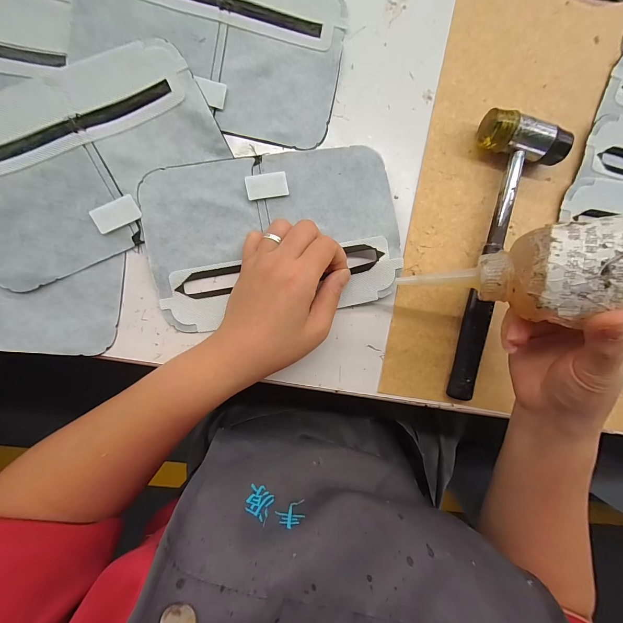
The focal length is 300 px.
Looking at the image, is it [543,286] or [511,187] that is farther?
[511,187]

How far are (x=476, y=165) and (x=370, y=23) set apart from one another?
0.145 metres

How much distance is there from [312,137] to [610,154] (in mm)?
268

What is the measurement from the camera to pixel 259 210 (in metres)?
0.246

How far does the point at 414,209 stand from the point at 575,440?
0.208 meters

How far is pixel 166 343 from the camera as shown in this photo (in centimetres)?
24.5

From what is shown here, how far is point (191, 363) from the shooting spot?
210 mm

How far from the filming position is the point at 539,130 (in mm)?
240

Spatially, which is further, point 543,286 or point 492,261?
point 492,261

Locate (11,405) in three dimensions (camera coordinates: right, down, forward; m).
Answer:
(-0.882, 0.278, 0.895)

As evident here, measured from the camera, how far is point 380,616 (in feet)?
0.472

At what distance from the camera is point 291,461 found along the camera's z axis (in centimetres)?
20.8

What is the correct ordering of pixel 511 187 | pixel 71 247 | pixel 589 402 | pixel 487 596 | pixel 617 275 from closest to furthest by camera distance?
pixel 617 275 < pixel 487 596 < pixel 589 402 < pixel 71 247 < pixel 511 187

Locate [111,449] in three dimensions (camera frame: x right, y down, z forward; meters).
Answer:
(-0.134, 0.093, 0.204)

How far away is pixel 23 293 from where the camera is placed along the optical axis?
0.750 ft

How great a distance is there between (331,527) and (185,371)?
0.133 m

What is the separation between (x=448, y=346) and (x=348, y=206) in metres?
0.151

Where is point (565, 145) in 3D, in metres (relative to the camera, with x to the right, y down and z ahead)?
(0.203, -0.133, 0.244)

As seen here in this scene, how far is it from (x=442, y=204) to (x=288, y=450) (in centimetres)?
23.7

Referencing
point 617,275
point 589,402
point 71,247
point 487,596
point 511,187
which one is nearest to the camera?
point 617,275

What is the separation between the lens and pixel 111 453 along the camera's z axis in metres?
0.203

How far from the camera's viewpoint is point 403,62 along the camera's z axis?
0.255 metres

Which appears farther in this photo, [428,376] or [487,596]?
[428,376]
